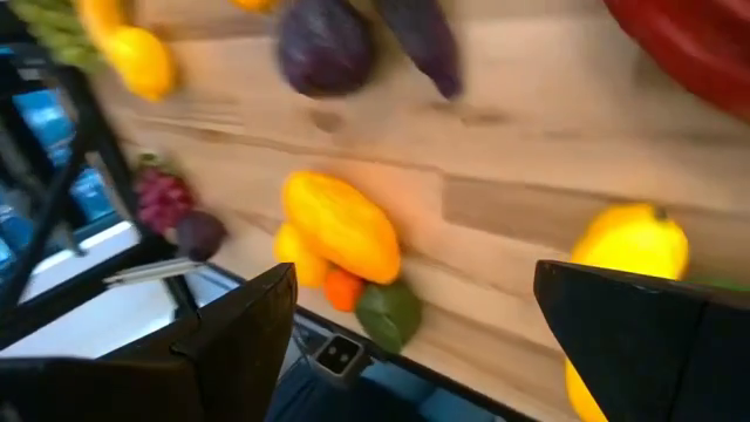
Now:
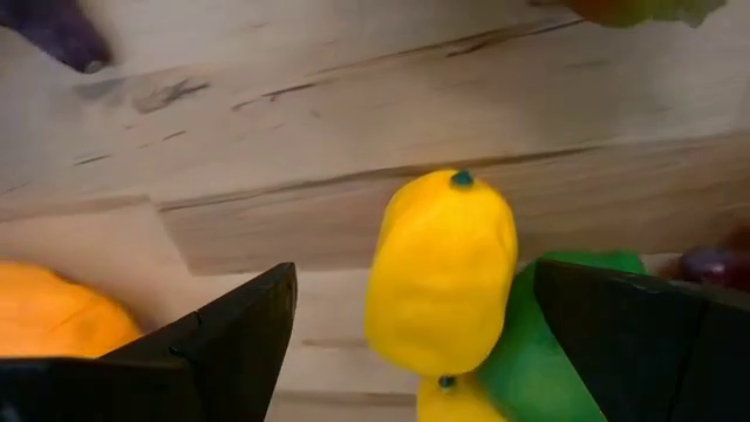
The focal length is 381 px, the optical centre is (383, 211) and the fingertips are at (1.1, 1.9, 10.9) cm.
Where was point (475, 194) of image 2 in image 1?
[665, 224]
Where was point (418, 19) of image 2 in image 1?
[662, 114]
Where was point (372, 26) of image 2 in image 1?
[629, 111]
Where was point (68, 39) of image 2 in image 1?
[445, 81]
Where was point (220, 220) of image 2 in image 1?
[477, 194]
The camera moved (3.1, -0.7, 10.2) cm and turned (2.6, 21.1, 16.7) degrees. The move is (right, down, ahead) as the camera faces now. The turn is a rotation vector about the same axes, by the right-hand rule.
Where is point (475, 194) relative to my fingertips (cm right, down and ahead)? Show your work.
Same point in image 1: (665, 224)
Lens distortion: small, but the point shifts too little to triangulate reliably
Estimated depth ≈ 10.3 cm
Right of the camera = (x − centre x) × depth ÷ focal length = (475 − 383) × 10.3 ÷ 381 = 2.5 cm
Down from the camera = (y − centre y) × depth ÷ focal length = (194 − 211) × 10.3 ÷ 381 = -0.5 cm
Offset = (right, down, depth) − fingertips = (2.5, -0.5, 10.3) − (1.1, 1.9, 10.9) = (1.4, -2.4, -0.6) cm
Between the fingers? no
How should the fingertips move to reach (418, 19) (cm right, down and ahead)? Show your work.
Same point in image 1: (662, 114)
Lens distortion: small
Corrected for the turn = (662, 114) rotated by (-2.6, -21.1, -16.7) degrees = (457, 100)
Disparity in y = 100 − 19 = 81 px
Pixels from centre = 100 − 211 = -111 px
Depth = (focal length × move down − pixels from centre × move ahead) ÷ disparity = (381 × (-0.7) − (-111) × 10.2) ÷ 81 = (-266.7 − (-1132.2)) ÷ 81 = 865.5 ÷ 81 = 10.7 cm
Right of the camera = (x − centre x) × depth ÷ focal length = (418 − 383) × 10.7 ÷ 381 = 1.0 cm
Down from the camera = (y − centre y) × depth ÷ focal length = (19 − 211) × 10.7 ÷ 381 = -5.4 cm
Offset = (right, down, depth) − fingertips = (1.0, -5.4, 10.7) − (1.1, 1.9, 10.9) = (-0.1, -7.3, -0.2) cm
Between the fingers? no
